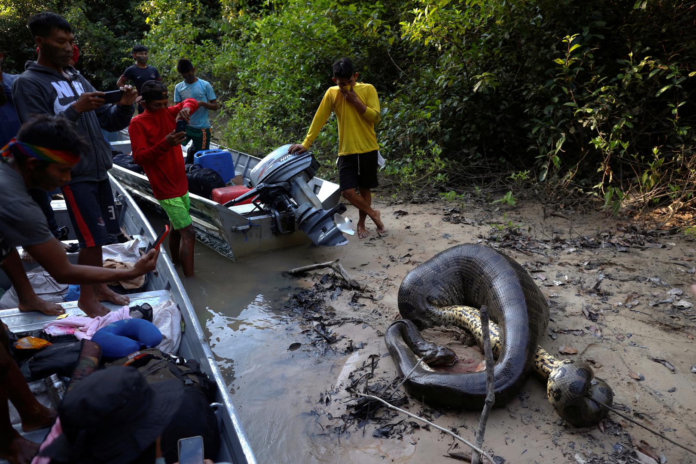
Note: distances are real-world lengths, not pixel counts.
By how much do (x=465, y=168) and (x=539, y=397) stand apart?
5.12 meters

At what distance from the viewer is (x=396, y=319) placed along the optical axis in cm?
475

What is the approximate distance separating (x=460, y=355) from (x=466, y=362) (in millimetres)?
134

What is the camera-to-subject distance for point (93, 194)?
3719 millimetres

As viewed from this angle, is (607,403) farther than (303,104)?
No

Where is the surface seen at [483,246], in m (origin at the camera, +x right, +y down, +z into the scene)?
(1.37, 0.15, 4.83)

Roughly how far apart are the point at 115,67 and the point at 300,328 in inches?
739

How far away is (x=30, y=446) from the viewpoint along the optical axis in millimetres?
2391

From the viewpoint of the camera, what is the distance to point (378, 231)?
22.1ft

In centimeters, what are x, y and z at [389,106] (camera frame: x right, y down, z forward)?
(76, -233, 883)

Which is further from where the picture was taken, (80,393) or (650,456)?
(650,456)

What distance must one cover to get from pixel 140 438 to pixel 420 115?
7216 millimetres

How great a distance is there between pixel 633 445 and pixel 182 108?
5050mm

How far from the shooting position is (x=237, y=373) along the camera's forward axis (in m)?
4.22

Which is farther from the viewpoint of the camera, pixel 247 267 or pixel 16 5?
pixel 16 5

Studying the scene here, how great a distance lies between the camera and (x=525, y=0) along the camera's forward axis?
6801mm

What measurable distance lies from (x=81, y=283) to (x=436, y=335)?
10.4 ft

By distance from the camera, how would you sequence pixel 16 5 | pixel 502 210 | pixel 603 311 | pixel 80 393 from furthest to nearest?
1. pixel 16 5
2. pixel 502 210
3. pixel 603 311
4. pixel 80 393

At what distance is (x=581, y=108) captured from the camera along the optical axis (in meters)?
6.29

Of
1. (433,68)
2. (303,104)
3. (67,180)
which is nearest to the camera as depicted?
(67,180)

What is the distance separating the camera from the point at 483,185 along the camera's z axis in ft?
25.9

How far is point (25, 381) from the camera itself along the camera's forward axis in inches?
102

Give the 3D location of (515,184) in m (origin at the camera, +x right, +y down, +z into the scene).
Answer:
(2.61, -0.74, 7.42)
